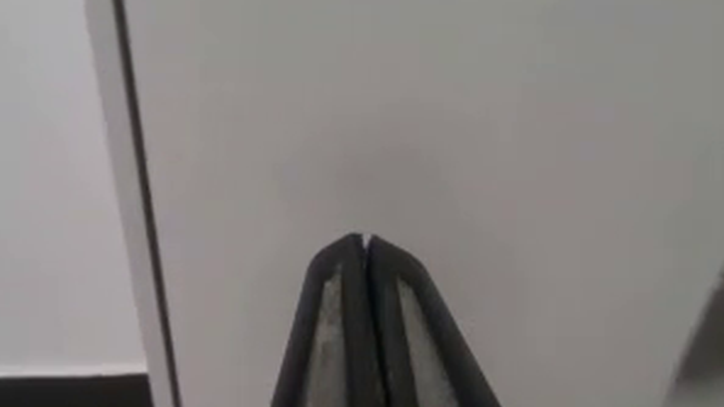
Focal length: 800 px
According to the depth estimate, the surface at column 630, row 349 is 35 centimeters from the camera.
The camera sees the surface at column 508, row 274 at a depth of 31 centimeters.
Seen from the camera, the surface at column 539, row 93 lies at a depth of 27 centimeters.
